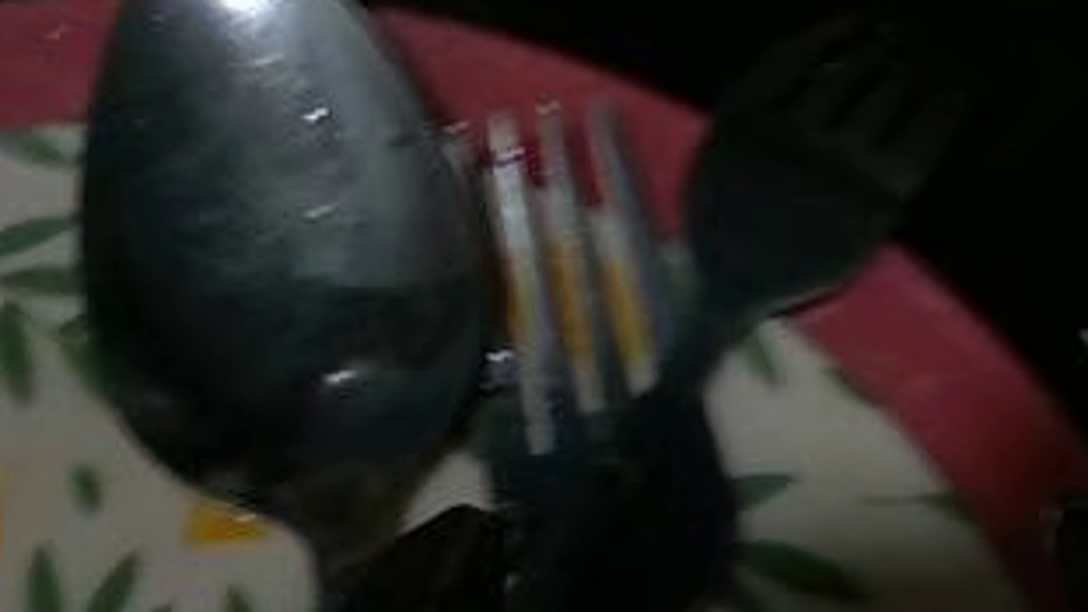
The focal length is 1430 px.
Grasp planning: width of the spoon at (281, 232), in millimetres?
48 millimetres, roughly.

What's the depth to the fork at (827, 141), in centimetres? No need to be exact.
Close to 16 centimetres.

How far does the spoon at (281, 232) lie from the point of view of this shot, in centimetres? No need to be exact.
14 centimetres, roughly.

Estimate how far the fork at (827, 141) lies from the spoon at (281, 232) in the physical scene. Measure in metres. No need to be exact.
I'd say 0.06 metres.

